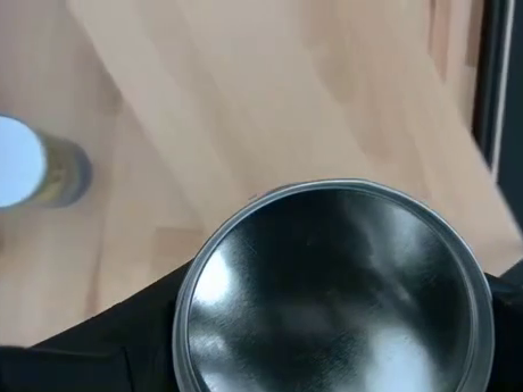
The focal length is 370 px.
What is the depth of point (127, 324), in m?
0.065
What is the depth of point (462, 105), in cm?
42.9
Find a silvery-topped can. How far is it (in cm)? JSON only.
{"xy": [6, 166], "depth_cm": 25.4}
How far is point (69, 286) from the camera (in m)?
0.352
